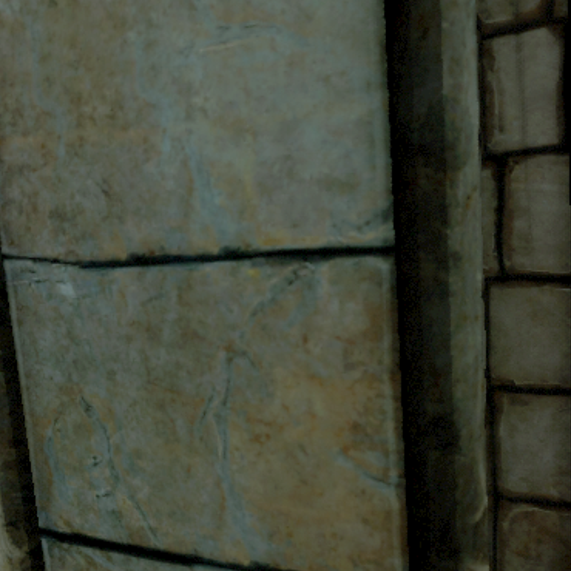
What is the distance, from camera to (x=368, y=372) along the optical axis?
0.66 meters

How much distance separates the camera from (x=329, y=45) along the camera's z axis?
2.02 feet

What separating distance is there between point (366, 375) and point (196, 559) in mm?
442

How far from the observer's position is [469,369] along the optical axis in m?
0.58

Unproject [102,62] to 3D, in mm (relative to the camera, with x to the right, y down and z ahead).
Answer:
(-263, -331, 768)

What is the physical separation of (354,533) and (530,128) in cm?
105

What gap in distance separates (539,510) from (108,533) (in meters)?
1.13

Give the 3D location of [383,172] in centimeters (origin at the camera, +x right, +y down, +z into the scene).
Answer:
(13, -14, 61)

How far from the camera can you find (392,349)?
0.64 meters

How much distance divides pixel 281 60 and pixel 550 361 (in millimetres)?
1081

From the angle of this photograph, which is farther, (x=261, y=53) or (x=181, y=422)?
(x=181, y=422)

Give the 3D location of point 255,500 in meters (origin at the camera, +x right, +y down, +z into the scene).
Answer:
(-0.04, 0.33, 0.78)

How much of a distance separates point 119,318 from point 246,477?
0.32 meters

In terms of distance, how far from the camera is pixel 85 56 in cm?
78

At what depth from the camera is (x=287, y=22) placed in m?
0.63

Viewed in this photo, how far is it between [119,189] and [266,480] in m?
0.49

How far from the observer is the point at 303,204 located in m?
0.67

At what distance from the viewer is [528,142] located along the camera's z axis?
120 centimetres

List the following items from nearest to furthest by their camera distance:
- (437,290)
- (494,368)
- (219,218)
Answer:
1. (437,290)
2. (219,218)
3. (494,368)

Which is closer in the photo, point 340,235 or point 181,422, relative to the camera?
point 340,235

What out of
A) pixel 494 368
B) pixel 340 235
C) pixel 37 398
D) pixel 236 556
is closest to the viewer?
pixel 340 235

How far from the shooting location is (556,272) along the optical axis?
122 cm

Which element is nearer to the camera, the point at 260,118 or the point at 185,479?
the point at 260,118
